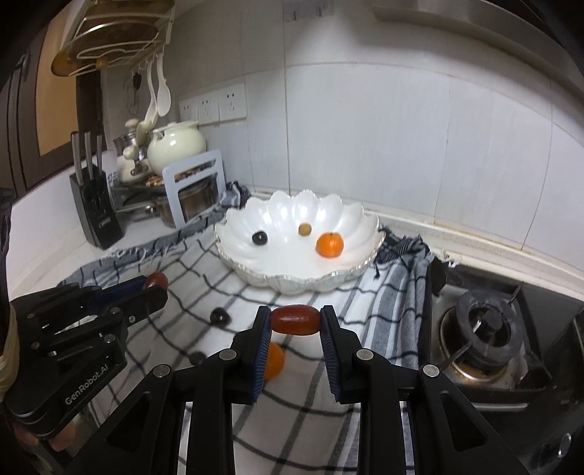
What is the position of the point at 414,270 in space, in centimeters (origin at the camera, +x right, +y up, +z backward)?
(18.3, -2.9, -31.1)

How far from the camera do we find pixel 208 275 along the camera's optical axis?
37.0cm

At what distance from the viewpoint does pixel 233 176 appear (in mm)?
582

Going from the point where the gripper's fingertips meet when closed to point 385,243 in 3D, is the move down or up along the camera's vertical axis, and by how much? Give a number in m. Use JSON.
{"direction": "up", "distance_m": 0.052}

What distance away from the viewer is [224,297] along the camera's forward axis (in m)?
0.328

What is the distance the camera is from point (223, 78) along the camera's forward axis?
1.384 ft

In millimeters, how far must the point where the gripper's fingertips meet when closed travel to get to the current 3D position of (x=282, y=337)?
156

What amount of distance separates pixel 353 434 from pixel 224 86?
2.260ft

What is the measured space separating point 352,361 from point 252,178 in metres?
0.555

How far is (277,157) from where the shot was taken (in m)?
0.497

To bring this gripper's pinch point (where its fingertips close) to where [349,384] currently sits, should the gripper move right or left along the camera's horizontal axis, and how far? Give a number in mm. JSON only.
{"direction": "right", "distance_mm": 17}

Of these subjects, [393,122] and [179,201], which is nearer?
[393,122]

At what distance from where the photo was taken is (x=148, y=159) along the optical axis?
1.466 feet

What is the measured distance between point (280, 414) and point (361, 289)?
8.50 inches

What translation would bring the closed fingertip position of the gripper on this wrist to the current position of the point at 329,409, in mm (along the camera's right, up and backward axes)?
(34, -126, -60)

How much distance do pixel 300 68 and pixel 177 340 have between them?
1.760 feet

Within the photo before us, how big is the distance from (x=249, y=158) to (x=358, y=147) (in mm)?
275

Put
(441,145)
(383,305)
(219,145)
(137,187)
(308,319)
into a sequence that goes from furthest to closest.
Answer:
(219,145), (137,187), (441,145), (383,305), (308,319)

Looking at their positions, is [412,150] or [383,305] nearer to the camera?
[383,305]

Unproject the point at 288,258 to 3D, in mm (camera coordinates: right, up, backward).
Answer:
(-13, -12, -396)

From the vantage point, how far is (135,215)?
24.66 inches

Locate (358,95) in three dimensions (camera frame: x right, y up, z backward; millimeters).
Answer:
(122, 298, -344)

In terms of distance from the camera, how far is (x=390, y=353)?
0.741ft

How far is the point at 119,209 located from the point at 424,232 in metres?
0.799

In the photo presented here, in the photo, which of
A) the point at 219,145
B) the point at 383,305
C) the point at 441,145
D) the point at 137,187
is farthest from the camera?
the point at 219,145

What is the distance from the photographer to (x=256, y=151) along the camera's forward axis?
20.10 inches

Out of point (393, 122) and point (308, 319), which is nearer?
point (308, 319)
